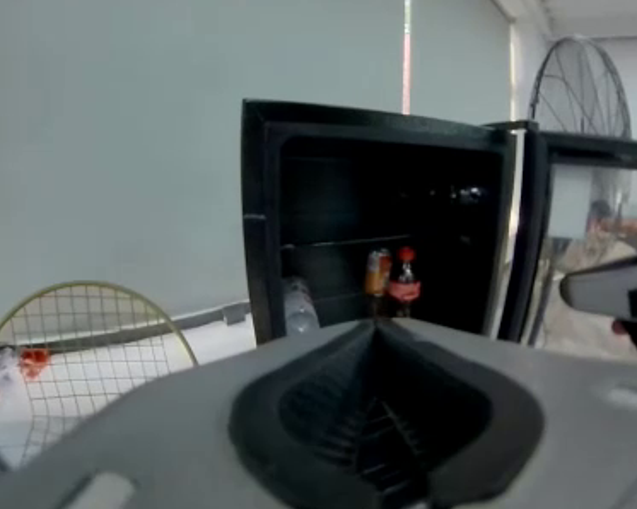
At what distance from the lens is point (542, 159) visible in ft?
0.794

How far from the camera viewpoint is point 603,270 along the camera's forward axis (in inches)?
4.34

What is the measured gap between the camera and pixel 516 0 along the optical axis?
118.9 cm

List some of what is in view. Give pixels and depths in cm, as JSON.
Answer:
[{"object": "soda bottle", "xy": [403, 280], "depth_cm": 48.3}]

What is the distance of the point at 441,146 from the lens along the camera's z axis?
279 millimetres

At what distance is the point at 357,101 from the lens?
3.138ft

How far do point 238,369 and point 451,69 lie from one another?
1.802m

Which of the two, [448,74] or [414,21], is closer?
[414,21]

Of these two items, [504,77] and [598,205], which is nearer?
[598,205]

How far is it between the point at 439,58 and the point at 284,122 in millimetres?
1513

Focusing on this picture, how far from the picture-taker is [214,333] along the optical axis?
94.4 centimetres

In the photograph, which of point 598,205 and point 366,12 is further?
point 366,12

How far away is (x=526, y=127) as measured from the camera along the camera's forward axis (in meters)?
0.242

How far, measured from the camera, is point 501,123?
280 mm

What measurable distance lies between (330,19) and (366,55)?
0.225m

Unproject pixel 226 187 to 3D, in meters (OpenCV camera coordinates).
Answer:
(-0.314, -0.215, 0.839)

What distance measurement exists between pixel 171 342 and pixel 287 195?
0.713 m

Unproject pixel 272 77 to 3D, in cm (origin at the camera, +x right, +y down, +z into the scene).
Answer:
(-18.3, -59.7, 76.2)
